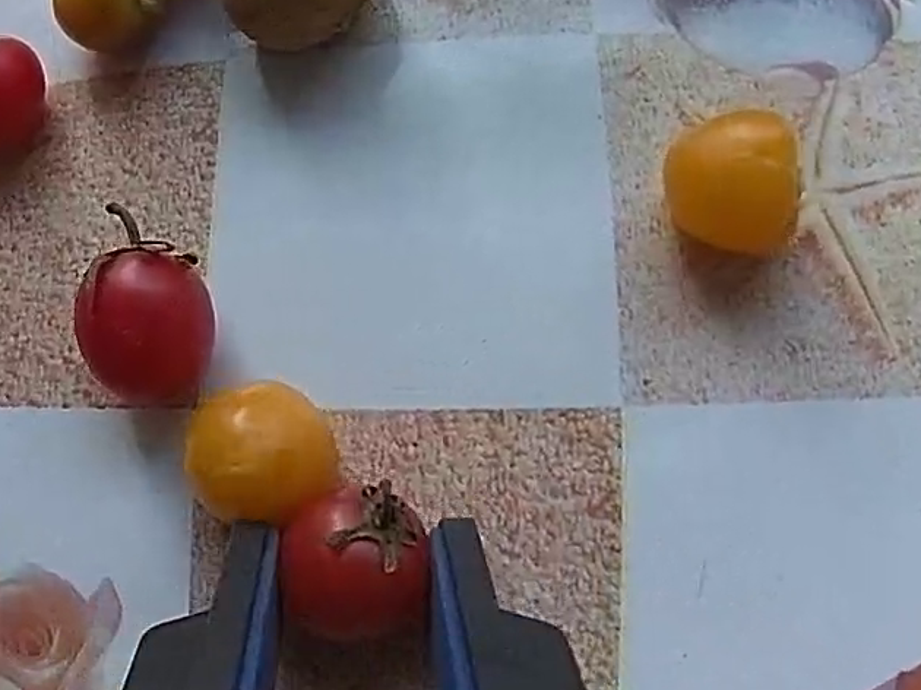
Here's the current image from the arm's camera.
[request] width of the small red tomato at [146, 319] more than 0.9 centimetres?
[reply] Yes.
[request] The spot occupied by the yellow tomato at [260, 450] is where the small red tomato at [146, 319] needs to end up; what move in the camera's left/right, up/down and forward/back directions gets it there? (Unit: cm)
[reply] 1.7 centimetres to the right, then 1.8 centimetres down, then 0.6 centimetres back.
